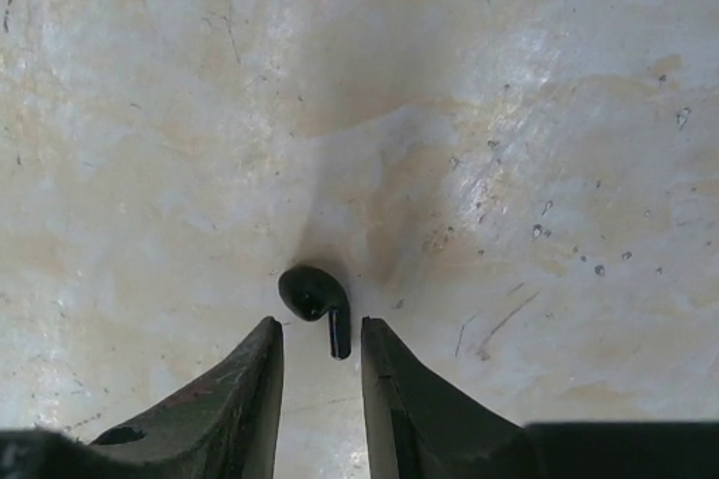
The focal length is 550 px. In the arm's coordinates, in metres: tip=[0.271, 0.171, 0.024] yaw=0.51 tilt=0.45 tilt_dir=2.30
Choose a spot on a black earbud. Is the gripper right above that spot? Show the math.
Black earbud: pixel (312, 290)
Spot straight below the gripper: (326, 317)
Error right in the image ≈ -0.004 m
Error up in the image ≈ 0.007 m
Image right, in the arm's axes = (cos(yaw), sin(yaw)) = (cos(0.51), sin(0.51)) = (0.873, 0.488)
Image up, in the arm's axes = (-sin(yaw), cos(yaw)) = (-0.488, 0.873)
Move = error right · image right + error up · image up = -0.004 · (0.873, 0.488) + 0.007 · (-0.488, 0.873) = (-0.007, 0.004) m
New position = tip + move = (0.271, 0.171) + (-0.007, 0.004) = (0.264, 0.175) m
Length of the move = √((-0.007)² + 0.004²) = 0.008 m
Lined up (within 0.02 m)? 0.008 < 0.02, so yes
